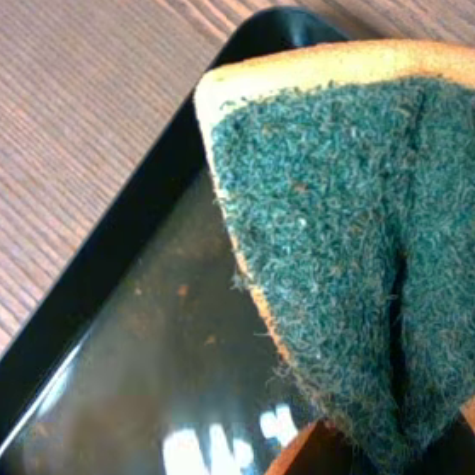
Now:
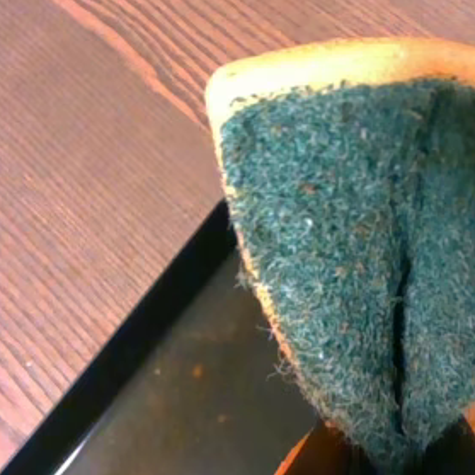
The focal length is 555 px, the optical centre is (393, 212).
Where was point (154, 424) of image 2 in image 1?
[138, 349]
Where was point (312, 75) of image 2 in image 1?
moved
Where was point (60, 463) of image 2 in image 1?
[39, 389]
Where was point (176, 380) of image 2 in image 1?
[158, 300]
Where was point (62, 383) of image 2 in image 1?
[31, 307]
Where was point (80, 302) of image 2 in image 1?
[44, 217]
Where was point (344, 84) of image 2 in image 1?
moved
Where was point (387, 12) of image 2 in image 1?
out of view
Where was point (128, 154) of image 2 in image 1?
[84, 43]
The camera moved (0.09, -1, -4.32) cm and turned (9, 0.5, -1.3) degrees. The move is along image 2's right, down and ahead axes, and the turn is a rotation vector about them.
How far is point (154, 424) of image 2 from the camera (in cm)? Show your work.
Match in image 1: (138, 349)
Lens distortion: small
Corrected for the turn = (138, 349) rotated by (-9, -0.5, 1.3) degrees = (114, 440)
Shift in x = 114 - 154 = -40 px
Pixels from centre = 114 - 393 = -279 px
Depth = (focal length * move right - pixels from centre * move ahead) / shift = (555 * 0.09 - (-279) * (-4.32)) / (-40) = (49.95 - 1205.28) / (-40) = -1155.33 / (-40) = 28.9 cm
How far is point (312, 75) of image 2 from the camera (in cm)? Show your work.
Match in image 1: it moved, so can't triangulate
Estimated depth: about 6.5 cm
